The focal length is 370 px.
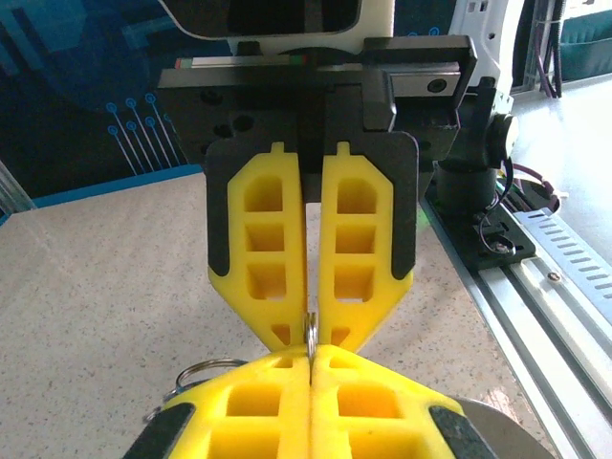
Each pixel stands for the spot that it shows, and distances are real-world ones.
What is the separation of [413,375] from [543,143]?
410mm

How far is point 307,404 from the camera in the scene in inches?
2.54

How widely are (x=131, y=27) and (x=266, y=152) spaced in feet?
2.048

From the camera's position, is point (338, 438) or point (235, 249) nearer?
point (338, 438)

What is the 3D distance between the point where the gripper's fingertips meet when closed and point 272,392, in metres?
0.023

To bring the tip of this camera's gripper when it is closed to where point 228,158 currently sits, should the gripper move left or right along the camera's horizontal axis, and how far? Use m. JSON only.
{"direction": "left", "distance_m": 0.023}

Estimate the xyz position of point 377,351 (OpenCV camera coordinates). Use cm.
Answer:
(6.1, 10.6, 32.0)

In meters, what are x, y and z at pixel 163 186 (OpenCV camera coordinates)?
(-0.252, -0.074, 0.654)

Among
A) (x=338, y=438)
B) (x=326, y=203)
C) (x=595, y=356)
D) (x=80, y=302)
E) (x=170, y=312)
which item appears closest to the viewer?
(x=338, y=438)

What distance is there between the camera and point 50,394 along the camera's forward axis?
355 millimetres

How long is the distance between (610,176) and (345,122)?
488 mm

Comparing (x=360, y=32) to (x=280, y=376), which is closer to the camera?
(x=280, y=376)

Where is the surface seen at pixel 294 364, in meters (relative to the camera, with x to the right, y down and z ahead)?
(-0.003, 0.029, 0.079)

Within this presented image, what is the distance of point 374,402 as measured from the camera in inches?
2.86

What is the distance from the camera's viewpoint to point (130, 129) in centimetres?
68.1

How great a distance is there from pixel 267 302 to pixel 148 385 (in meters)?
0.303

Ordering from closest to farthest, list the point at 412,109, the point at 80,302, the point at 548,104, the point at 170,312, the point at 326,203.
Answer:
the point at 326,203 < the point at 412,109 < the point at 170,312 < the point at 80,302 < the point at 548,104

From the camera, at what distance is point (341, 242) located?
0.104m

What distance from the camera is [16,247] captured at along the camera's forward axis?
1.954ft

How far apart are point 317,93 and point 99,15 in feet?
2.089

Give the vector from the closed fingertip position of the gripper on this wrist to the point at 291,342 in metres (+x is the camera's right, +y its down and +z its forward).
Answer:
(-0.005, -0.004, 0.005)

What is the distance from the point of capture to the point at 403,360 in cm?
30.8

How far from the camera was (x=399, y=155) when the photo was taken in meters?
0.101

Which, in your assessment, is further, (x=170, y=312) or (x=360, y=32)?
(x=170, y=312)

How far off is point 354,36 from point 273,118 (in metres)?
0.037

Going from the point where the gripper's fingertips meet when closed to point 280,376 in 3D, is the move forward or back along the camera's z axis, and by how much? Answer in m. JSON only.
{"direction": "back", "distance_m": 0.019}

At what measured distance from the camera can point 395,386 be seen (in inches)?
2.76
